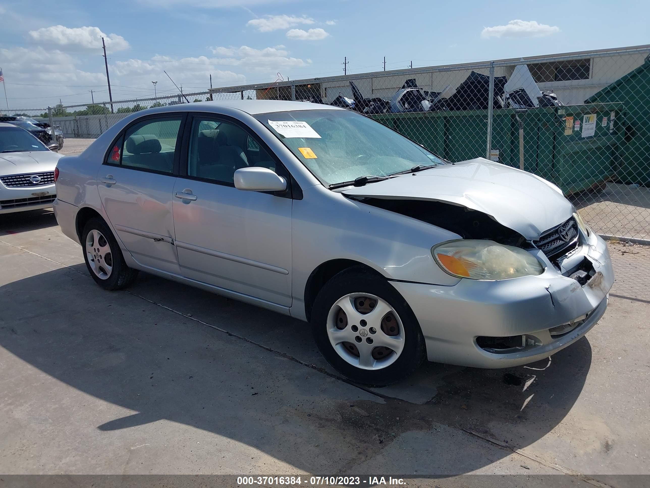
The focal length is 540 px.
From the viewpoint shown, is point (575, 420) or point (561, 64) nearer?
point (575, 420)

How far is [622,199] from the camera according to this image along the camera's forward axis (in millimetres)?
9047

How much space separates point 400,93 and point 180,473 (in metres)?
7.66

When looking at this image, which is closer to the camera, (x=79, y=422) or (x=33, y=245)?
(x=79, y=422)

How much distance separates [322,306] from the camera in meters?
3.33

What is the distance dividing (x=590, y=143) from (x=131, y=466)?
886 centimetres

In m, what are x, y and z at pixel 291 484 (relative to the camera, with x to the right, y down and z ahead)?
(-0.16, 1.12, 2.51)

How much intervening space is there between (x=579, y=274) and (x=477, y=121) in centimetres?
546

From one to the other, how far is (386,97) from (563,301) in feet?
70.3

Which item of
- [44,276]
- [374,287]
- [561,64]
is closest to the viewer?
[374,287]

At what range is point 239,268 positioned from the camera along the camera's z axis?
3.84 m

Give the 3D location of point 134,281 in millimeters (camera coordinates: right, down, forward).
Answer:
(-1878, 372, 5293)

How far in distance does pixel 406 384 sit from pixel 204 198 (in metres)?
1.94

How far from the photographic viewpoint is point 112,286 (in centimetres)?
509

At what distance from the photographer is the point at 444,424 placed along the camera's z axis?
294cm

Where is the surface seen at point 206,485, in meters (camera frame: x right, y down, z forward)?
(-0.55, 1.13, 2.51)

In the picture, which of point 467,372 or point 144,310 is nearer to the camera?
point 467,372

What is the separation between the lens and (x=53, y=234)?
304 inches

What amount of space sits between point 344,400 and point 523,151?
240 inches

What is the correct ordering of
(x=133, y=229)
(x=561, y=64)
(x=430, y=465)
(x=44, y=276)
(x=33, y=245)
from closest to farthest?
(x=430, y=465), (x=133, y=229), (x=44, y=276), (x=33, y=245), (x=561, y=64)

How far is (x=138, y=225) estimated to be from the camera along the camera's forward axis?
14.9ft

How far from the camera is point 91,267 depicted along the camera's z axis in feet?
17.3

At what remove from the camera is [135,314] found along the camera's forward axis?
4.61 meters
